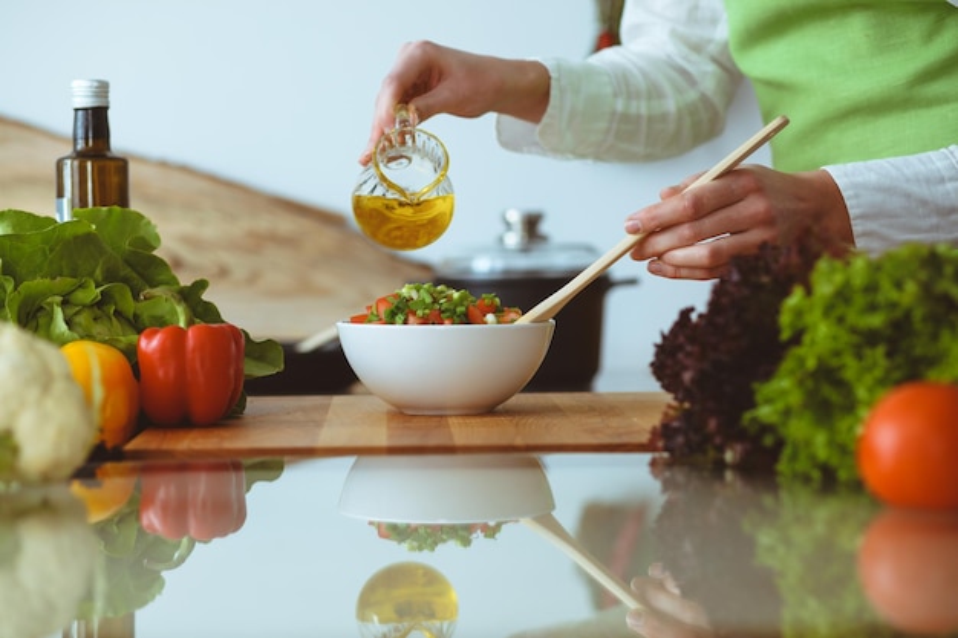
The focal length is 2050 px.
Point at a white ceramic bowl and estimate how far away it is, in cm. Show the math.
Location: (446, 363)
Edges: (349, 364), (540, 363)
Size in the image = sqrt((540 - 349)**2 + (364 - 363)**2) = 191 px
Physical size ~ 15.1 cm
Distance from the camera = focal length * physical size / size in the image = 2050 * 15.1 / 191 = 162.1 cm
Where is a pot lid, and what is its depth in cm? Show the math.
Location: (521, 253)
Edges: (438, 263), (594, 248)
Size in the image = sqrt((594 - 438)**2 + (263 - 248)**2) = 157 px
Physical size ~ 18.0 cm
Distance from the camera = focal length * physical size / size in the image = 2050 * 18.0 / 157 = 235.0 cm
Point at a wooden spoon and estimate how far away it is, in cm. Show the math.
Location: (632, 240)
Edges: (519, 320), (785, 118)
Size in the image = sqrt((785 - 519)**2 + (320 - 118)**2) = 334 px
Physical size ~ 26.7 cm
Distance from the camera = focal length * physical size / size in the image = 2050 * 26.7 / 334 = 163.9 cm
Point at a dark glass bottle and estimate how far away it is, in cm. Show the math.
Location: (91, 156)
Edges: (89, 207), (92, 80)
Size in the image = sqrt((92 - 89)**2 + (207 - 80)**2) = 127 px
Physical size ~ 10.8 cm
Distance from the camera = focal length * physical size / size in the image = 2050 * 10.8 / 127 = 174.3 cm
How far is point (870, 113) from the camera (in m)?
1.963
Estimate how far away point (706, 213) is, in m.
1.678
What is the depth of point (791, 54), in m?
2.015
